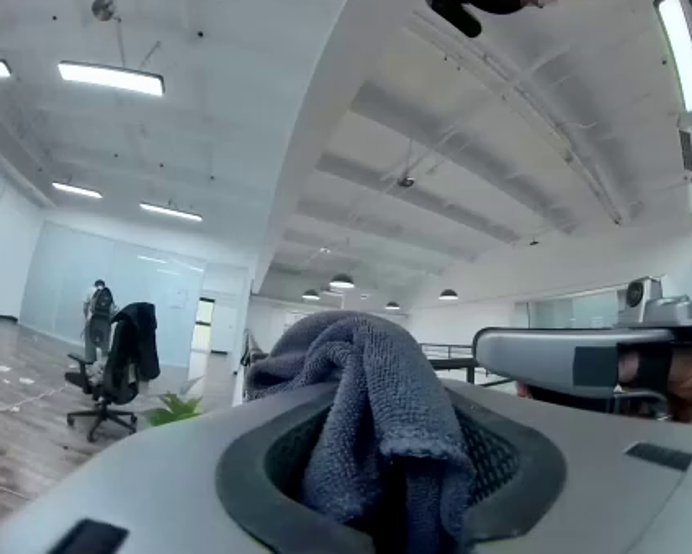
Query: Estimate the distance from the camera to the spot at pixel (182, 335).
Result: 4.69 m
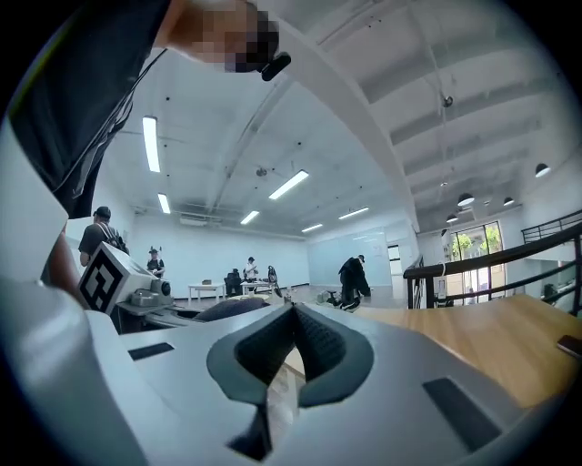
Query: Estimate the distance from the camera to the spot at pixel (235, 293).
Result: 3.76 m
